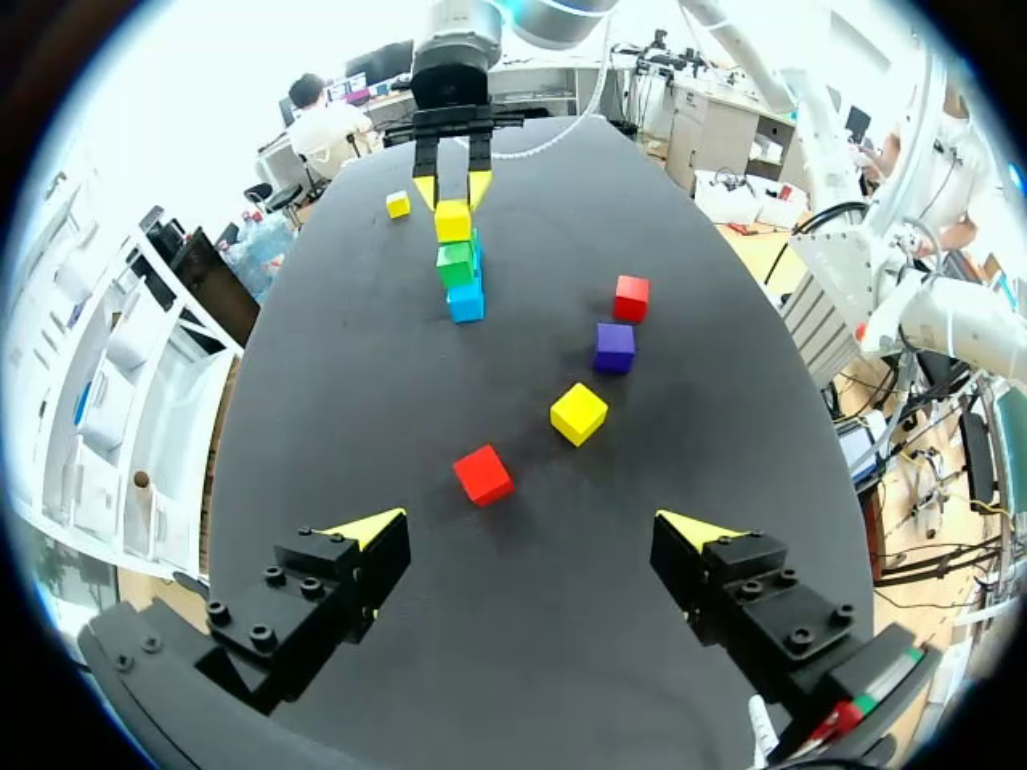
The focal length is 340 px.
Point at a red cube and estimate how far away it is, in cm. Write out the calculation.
Position in the image: (487, 482)
Opposite edges: (463, 487), (503, 466)
Size in the image = sqrt((503 - 463)**2 + (487 - 466)**2) = 45 px
True size ~ 3.1 cm
Distance from the camera = focal length * true size / size in the image = 340 * 3.1 / 45 = 23.4 cm
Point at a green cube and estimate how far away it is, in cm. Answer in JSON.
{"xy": [454, 263], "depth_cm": 28.5}
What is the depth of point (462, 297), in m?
0.302
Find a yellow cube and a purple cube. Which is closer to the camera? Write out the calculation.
Yellow cube: at (575, 416), depth ~ 23.9 cm
Purple cube: at (615, 337), depth ~ 26.9 cm
Comparison: 23.9 < 26.9
Closer to the camera: yellow cube
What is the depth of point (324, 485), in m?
0.253
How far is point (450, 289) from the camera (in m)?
0.305
